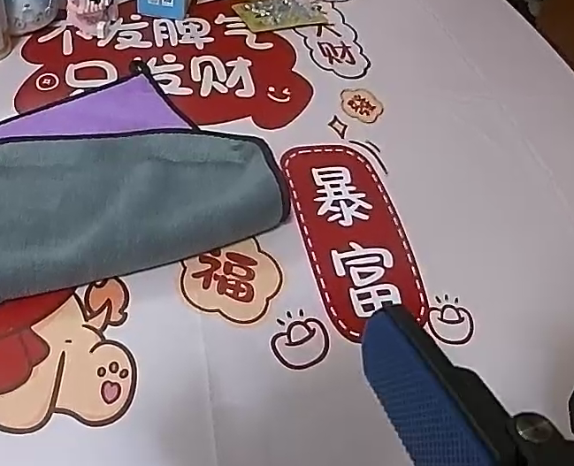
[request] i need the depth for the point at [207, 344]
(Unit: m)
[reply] about 0.391 m
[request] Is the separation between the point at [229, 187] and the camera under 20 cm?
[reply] no
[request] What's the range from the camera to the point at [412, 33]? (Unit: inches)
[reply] about 28.5 in
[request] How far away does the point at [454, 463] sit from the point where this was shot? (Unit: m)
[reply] about 0.085 m
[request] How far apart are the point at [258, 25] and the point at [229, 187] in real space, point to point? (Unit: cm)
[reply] about 30.0 cm
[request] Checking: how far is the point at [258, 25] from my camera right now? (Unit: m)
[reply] about 0.662 m
